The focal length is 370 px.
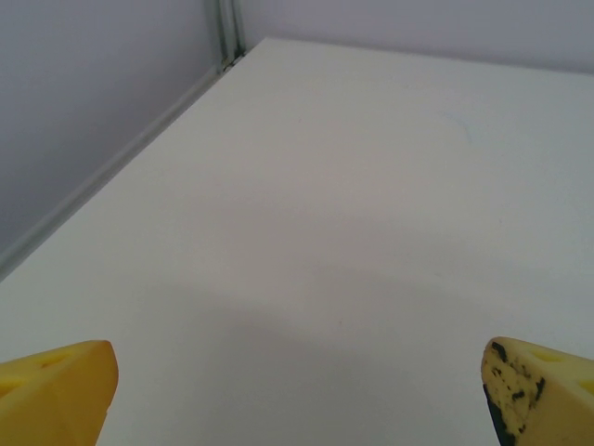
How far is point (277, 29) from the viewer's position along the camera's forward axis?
456 mm

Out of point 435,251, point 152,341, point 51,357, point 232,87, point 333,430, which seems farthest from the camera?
point 232,87

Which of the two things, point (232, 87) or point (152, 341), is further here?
point (232, 87)

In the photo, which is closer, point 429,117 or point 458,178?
point 458,178

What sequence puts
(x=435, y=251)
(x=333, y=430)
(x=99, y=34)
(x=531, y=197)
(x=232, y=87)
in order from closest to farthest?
1. (x=333, y=430)
2. (x=435, y=251)
3. (x=531, y=197)
4. (x=99, y=34)
5. (x=232, y=87)

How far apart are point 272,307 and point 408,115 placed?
0.23 metres

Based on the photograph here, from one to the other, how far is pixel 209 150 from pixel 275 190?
80 millimetres

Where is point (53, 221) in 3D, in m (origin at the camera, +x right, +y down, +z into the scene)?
(-0.218, -0.001, 0.326)

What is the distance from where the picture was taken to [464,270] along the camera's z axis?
0.713 feet

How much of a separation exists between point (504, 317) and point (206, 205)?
0.660ft

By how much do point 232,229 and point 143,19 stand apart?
0.27 metres

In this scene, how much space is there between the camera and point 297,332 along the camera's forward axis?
0.20 meters

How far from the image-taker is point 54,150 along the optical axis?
31.5 centimetres

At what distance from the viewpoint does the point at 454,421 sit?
16.3 centimetres

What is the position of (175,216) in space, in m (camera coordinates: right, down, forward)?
(-0.084, -0.004, 0.259)

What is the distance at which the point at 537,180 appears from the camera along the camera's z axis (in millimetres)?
268

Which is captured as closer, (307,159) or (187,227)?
(187,227)

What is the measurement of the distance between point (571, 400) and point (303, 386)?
130 mm

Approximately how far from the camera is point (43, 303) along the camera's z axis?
0.21m

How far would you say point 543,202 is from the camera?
0.830ft

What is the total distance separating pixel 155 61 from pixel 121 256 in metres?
0.26

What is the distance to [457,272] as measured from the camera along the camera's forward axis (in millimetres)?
216

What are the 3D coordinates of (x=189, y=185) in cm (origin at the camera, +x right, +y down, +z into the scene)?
(-8.0, -2.9, 28.1)
